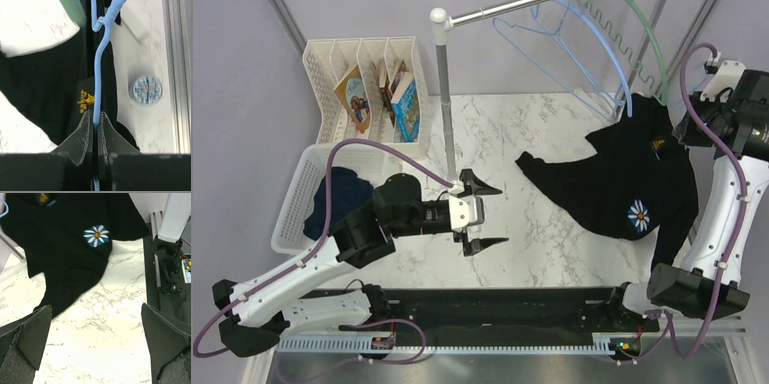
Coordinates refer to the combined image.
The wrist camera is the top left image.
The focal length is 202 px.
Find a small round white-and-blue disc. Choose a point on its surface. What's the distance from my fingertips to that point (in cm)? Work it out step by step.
Where the fingertips would meet: pixel (96, 117), depth ≈ 14.9 cm
Small round white-and-blue disc: pixel (147, 91), depth ≈ 42.1 cm
Ahead = object depth − fingertip depth = 42.1 − 14.9 = 27.2 cm
Right of the fingertips ≈ 10.3 cm
Down from the fingertips ≈ -1.7 cm
Distance = √(ahead² + right² + down²) = √(27.2² + 10.3² + (-1.7)²) = 29.1 cm
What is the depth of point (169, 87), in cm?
49.0
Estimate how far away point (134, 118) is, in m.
0.487
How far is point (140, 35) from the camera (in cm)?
49.4
